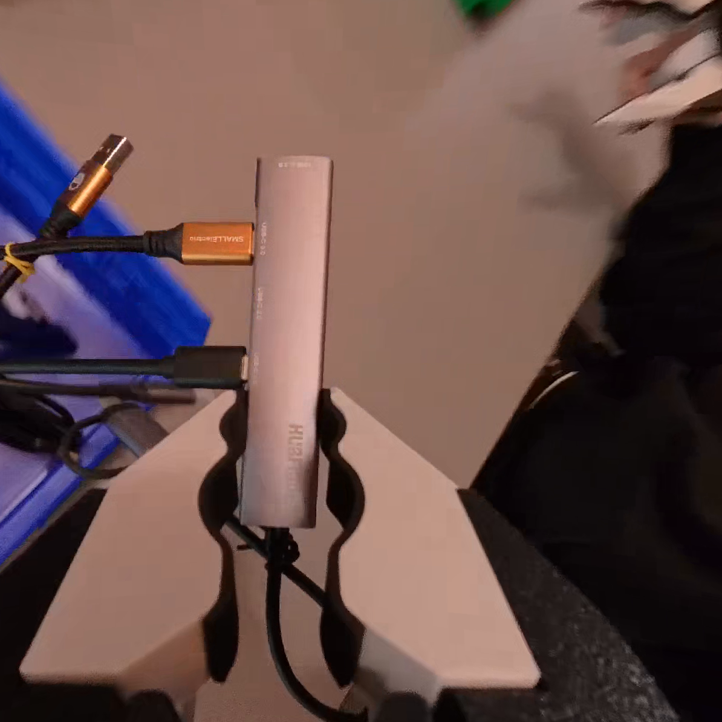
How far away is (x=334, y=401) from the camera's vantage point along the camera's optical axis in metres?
0.126

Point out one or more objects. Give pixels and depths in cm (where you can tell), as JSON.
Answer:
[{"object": "grey USB hub", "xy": [287, 318], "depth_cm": 13.8}, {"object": "black plug", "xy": [209, 365], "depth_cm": 13.7}, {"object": "orange-ended cable plug", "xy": [215, 242]}, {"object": "loose orange plug", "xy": [99, 183], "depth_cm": 15.8}]

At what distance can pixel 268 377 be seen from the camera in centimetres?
13.4

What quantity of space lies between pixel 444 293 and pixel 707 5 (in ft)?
0.929

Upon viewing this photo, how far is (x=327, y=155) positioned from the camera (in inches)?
18.08

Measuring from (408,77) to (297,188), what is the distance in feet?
1.431

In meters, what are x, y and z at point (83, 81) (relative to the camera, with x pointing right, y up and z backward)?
(-0.195, 0.189, -0.348)

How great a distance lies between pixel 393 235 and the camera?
490 millimetres

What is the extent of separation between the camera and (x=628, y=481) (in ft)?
1.623

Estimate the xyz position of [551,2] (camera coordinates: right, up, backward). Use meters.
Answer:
(0.197, 0.383, -0.663)

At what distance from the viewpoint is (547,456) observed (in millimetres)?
552

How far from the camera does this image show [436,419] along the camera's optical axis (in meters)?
0.489

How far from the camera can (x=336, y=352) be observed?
43.4 cm
